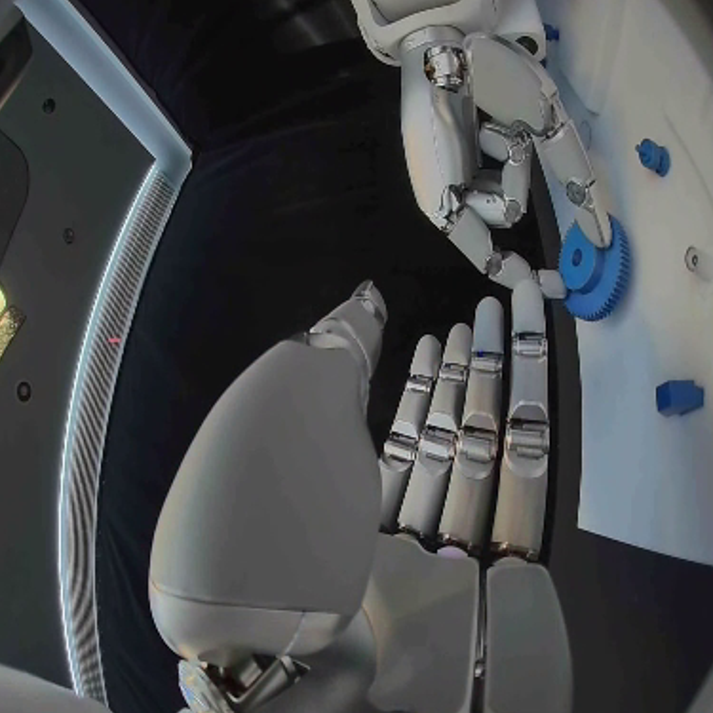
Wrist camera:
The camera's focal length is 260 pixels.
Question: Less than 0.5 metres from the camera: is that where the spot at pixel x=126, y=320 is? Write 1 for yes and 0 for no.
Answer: 0

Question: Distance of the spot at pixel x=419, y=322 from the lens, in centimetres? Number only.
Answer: 63.5

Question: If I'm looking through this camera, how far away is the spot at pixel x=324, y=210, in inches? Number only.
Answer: 32.9

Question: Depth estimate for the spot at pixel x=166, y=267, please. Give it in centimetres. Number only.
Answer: 105.9

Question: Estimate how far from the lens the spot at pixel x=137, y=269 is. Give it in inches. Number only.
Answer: 41.3

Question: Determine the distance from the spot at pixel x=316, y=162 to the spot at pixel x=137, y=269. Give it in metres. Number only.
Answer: 1.040

